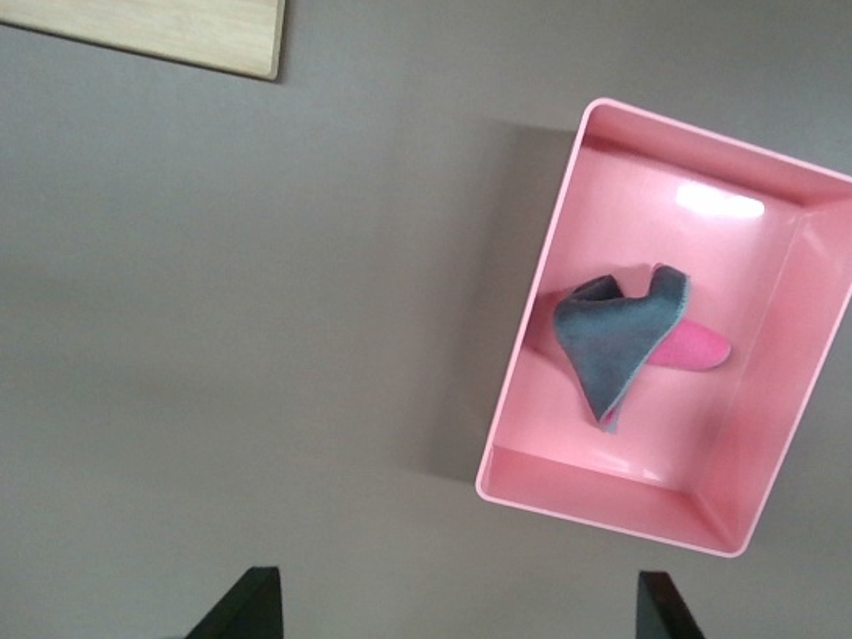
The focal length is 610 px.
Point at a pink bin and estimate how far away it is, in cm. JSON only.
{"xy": [771, 232], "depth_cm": 55.7}
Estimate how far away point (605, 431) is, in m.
0.598
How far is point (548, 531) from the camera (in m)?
0.619
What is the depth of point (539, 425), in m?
0.594
